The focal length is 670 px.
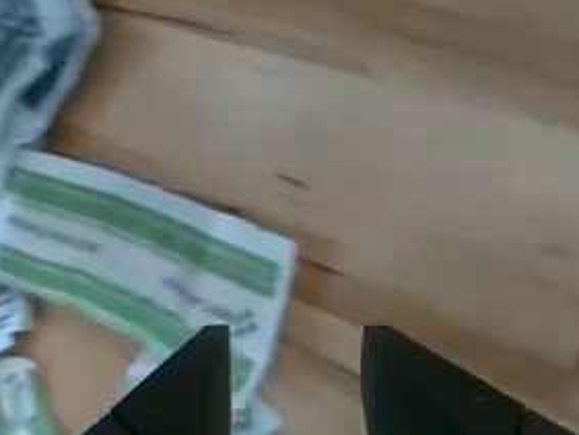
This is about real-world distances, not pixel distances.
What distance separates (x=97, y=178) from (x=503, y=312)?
93 mm

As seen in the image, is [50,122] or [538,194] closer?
[538,194]

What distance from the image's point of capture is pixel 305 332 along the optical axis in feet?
0.420

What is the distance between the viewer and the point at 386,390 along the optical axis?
0.294ft

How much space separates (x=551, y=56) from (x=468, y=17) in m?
0.014

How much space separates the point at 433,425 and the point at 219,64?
3.38 inches

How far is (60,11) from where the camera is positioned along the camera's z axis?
14.8 centimetres

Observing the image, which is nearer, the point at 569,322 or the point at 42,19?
the point at 569,322

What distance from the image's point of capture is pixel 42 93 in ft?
0.496

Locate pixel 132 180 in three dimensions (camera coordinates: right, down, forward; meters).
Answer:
(-0.035, -0.008, 0.147)

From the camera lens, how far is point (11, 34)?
153 mm

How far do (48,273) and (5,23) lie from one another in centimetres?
6.1

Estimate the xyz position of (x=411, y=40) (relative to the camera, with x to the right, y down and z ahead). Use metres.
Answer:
(0.020, -0.030, 0.115)

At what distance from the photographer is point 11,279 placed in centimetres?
16.7

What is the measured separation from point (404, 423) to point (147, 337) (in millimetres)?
78

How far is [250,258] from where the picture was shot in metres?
0.132

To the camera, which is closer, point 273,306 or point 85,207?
point 273,306

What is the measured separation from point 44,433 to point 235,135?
9.8cm

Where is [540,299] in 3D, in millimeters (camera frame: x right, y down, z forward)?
(39, 13, 107)

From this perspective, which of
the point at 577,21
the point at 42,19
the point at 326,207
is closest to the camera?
the point at 577,21

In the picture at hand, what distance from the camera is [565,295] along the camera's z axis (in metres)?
0.106

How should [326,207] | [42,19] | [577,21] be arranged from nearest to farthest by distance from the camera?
1. [577,21]
2. [326,207]
3. [42,19]

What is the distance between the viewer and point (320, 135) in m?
0.124
